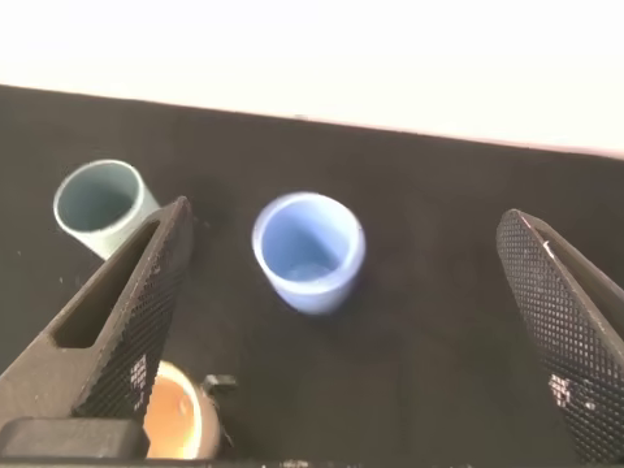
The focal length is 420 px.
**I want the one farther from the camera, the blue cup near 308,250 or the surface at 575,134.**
the surface at 575,134

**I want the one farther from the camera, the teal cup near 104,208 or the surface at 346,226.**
the teal cup near 104,208

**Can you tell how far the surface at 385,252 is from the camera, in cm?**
42.2 cm

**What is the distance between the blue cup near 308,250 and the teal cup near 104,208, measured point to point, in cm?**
19.6 cm

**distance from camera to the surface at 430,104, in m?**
0.477 m

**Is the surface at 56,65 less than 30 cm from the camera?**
no

